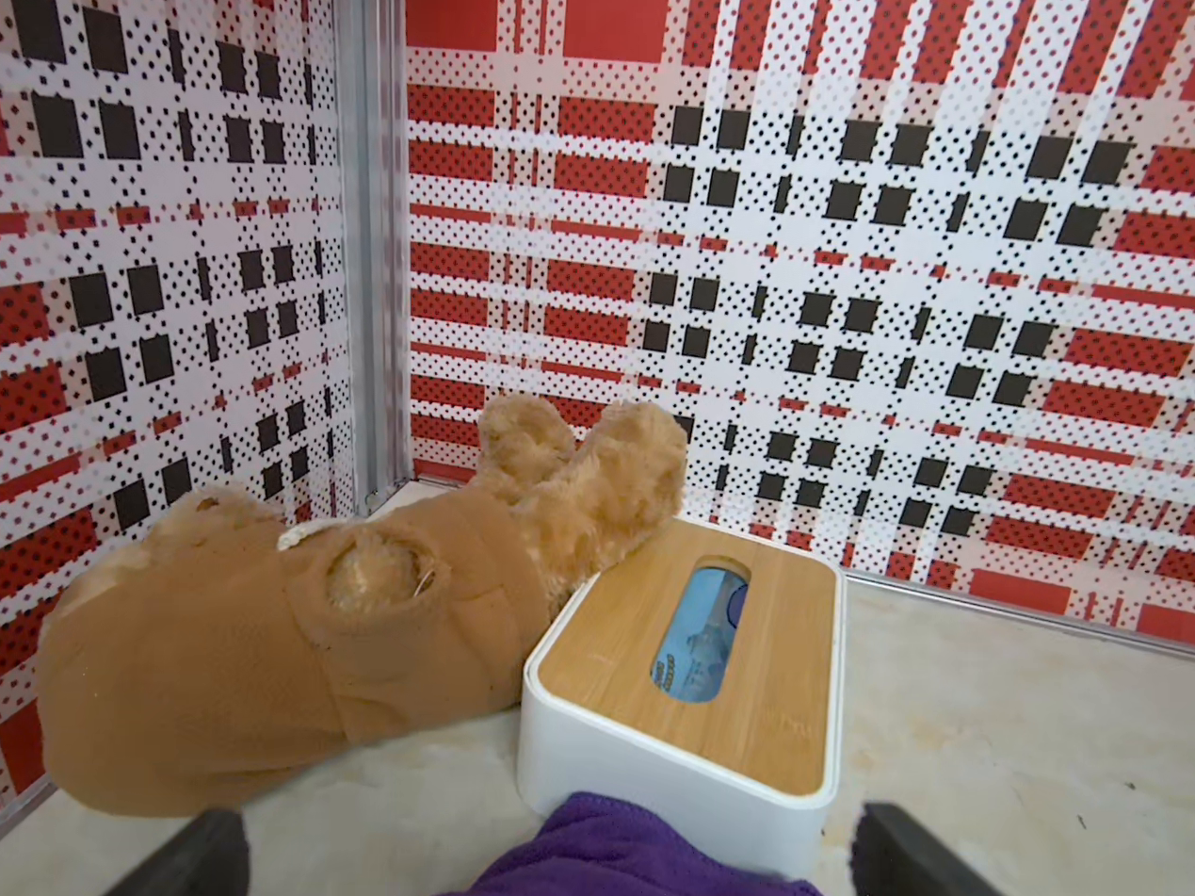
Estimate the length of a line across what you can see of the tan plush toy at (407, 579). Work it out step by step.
Actual size ≈ 30.1 cm
Opposite edges: (41, 713), (686, 478)
Apparent size = √((686 - 41)² + (713 - 478)²) = 686 px
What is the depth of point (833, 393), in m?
0.49
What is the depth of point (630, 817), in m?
0.24
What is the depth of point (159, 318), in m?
0.35
